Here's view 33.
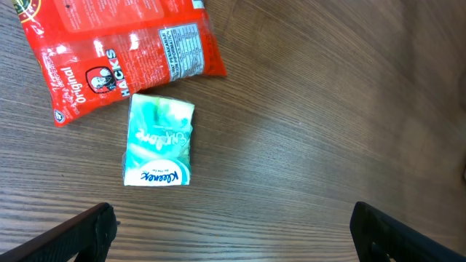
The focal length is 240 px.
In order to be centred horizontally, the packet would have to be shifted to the right.
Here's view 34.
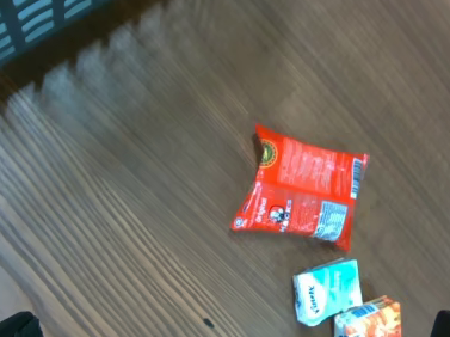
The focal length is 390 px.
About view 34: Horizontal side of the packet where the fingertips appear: left
